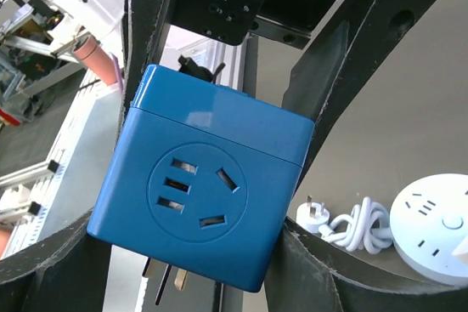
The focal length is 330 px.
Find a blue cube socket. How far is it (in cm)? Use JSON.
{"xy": [197, 193], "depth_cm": 10.0}
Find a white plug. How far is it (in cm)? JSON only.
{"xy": [312, 214], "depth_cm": 38.4}
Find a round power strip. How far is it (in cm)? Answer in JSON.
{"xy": [429, 210], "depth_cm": 31.1}
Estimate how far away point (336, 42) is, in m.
0.121
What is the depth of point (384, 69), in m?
0.463
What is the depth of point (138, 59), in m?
0.115
